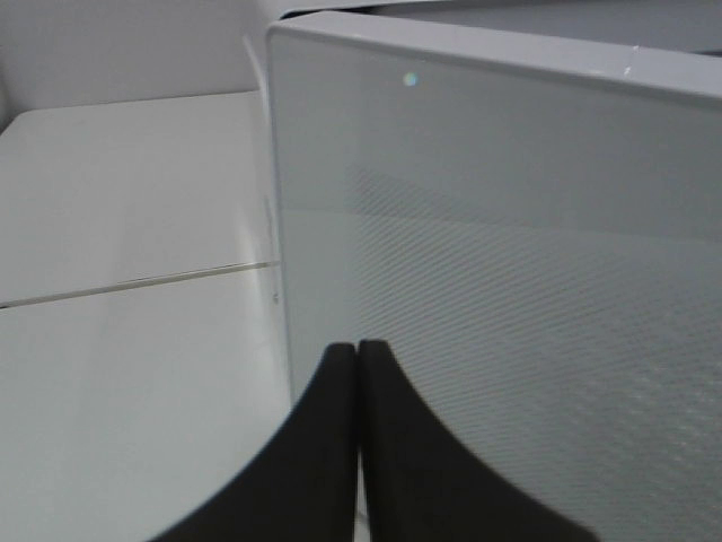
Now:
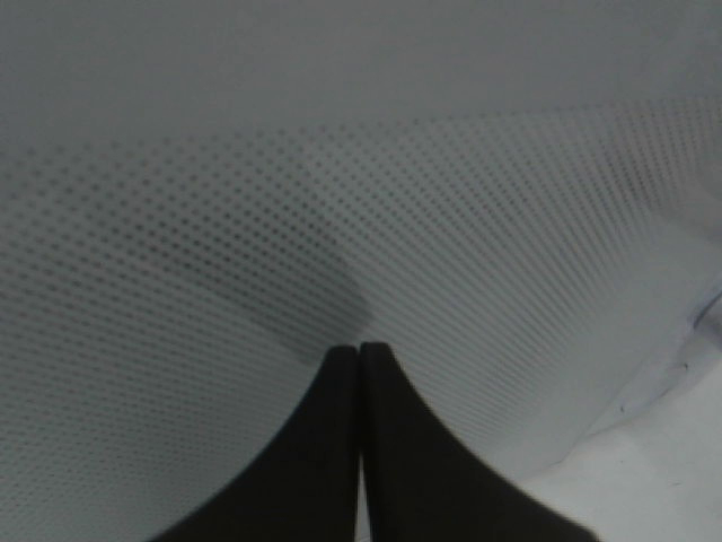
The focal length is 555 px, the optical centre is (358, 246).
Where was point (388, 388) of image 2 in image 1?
on the gripper
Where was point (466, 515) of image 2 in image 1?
on the gripper
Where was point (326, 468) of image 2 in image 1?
on the gripper
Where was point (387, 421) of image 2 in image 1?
on the gripper
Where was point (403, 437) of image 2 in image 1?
on the gripper
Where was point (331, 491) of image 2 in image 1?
on the gripper
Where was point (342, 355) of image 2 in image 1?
on the gripper
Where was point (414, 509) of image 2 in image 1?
on the gripper
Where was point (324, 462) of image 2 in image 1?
on the gripper
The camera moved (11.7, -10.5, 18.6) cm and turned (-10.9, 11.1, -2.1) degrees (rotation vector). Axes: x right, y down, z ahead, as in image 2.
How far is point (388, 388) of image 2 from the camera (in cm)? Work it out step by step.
Match in image 1: it moves with the camera, so can't triangulate
Depth ≈ 9.5 cm
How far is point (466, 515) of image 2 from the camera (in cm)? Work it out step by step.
Match in image 1: it moves with the camera, so can't triangulate
Depth ≈ 6.1 cm
